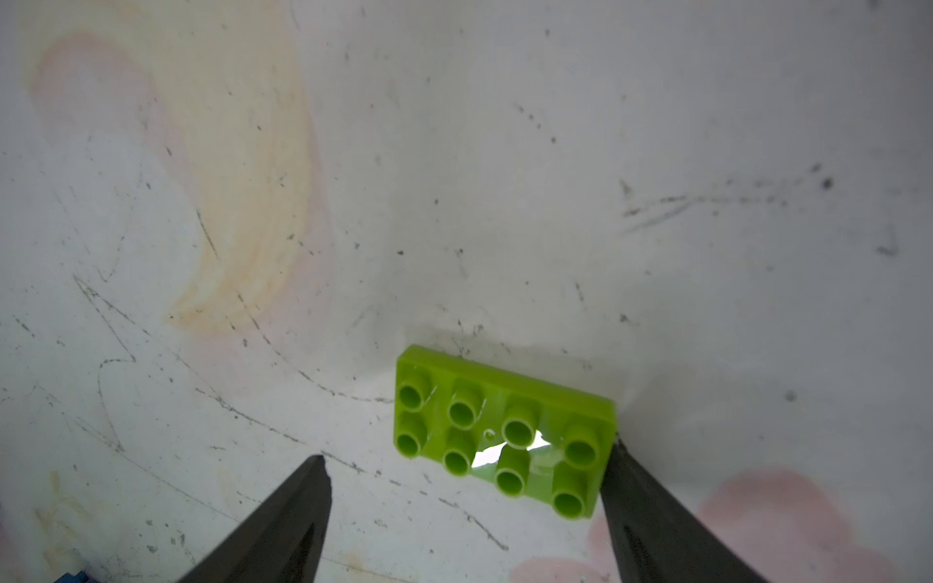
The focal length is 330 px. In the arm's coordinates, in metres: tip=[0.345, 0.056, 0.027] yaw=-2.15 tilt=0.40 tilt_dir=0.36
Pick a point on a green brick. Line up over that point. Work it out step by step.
Green brick: pixel (468, 407)
Going straight down, the gripper lands at: (466, 465)
Gap right in the image ≈ -0.001 m
Gap up in the image ≈ 0.016 m
Image right, in the arm's axes = (cos(yaw), sin(yaw)) = (cos(-2.15), sin(-2.15)) = (-0.547, -0.837)
Image up, in the arm's axes = (-sin(yaw), cos(yaw)) = (0.837, -0.547)
Move = gap right × image right + gap up × image up = -0.001 × (-0.547, -0.837) + 0.016 × (0.837, -0.547) = (0.014, -0.008) m
New position = tip + move = (0.345, 0.056) + (0.014, -0.008) = (0.359, 0.048) m
Distance to move = √(0.014² + (-0.008)²) = 0.016 m
Lined up before moving (within 0.02 m)? 0.016 < 0.02, so yes
